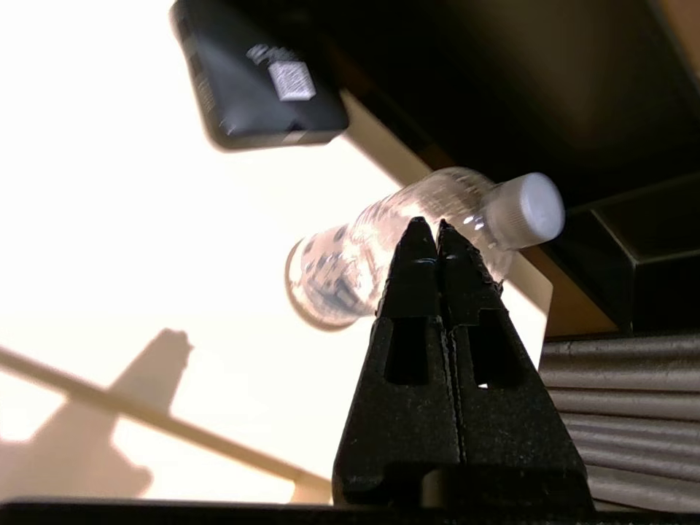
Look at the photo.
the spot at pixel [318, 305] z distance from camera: 31.2 cm
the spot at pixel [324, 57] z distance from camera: 38.7 cm
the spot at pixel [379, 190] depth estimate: 40.4 cm
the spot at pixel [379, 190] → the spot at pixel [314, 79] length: 10.3 cm
